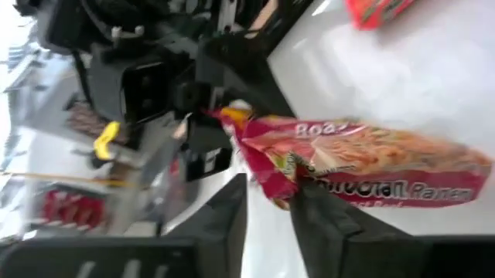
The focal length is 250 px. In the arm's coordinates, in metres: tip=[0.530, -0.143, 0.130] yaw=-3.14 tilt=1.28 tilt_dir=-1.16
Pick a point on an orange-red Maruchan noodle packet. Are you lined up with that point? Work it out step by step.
Orange-red Maruchan noodle packet: at (384, 167)
Going straight down, the gripper lands at: (272, 184)
Error right in the picture ≈ 0.034 m
Error up in the picture ≈ 0.004 m
Picture right, in the arm's axes = (cos(yaw), sin(yaw)) = (cos(-3.14), sin(-3.14)) = (-1.000, -0.002)
Picture up, in the arm's axes = (-sin(yaw), cos(yaw)) = (0.002, -1.000)
Move = error right · picture right + error up · picture up = 0.034 · (-1.000, -0.002) + 0.004 · (0.002, -1.000) = (-0.034, -0.004) m
Target = tip + move = (0.530, -0.143) + (-0.034, -0.004) = (0.496, -0.147) m
Length of the move = √((-0.034)² + (-0.004)²) = 0.034 m
Lined up (within 0.02 m)? 0.034 ≥ 0.02, so no
